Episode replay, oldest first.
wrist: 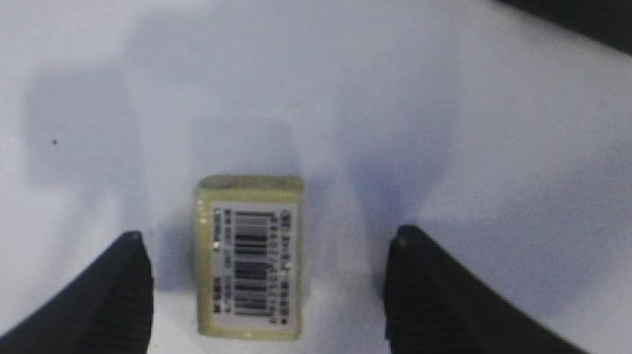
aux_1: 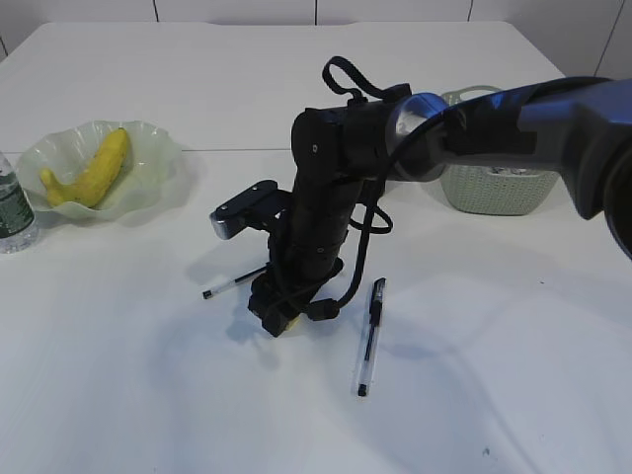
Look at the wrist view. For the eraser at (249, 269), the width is 2.2 cm.
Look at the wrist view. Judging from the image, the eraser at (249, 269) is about 3.4 cm long.
